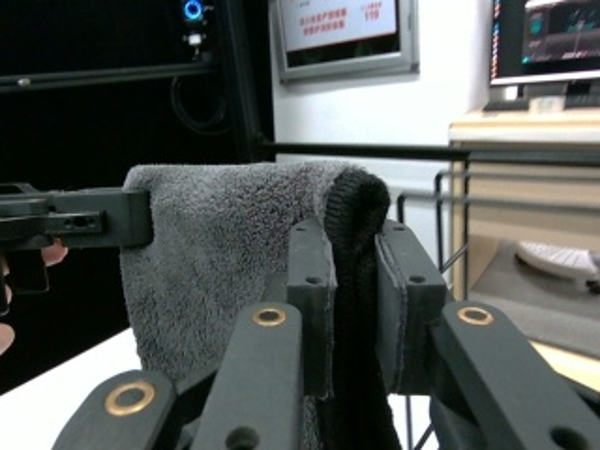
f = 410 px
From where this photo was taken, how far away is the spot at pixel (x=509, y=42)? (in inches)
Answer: 61.5 inches.
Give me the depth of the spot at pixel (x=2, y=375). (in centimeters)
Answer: 125.9 centimeters.
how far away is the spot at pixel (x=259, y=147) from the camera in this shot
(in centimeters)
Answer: 161.9 centimeters.
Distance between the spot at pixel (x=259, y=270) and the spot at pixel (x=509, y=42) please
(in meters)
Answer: 1.807 meters.
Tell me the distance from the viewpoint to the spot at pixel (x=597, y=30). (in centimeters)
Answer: 137.3 centimeters.
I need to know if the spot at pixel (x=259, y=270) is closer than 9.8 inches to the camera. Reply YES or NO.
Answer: YES.
